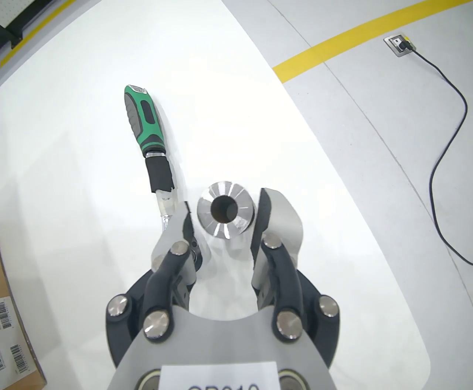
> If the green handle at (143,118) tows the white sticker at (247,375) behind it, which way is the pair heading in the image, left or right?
left
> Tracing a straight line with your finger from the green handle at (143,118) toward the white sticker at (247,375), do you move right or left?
right
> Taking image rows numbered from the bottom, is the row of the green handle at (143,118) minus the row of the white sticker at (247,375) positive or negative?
positive
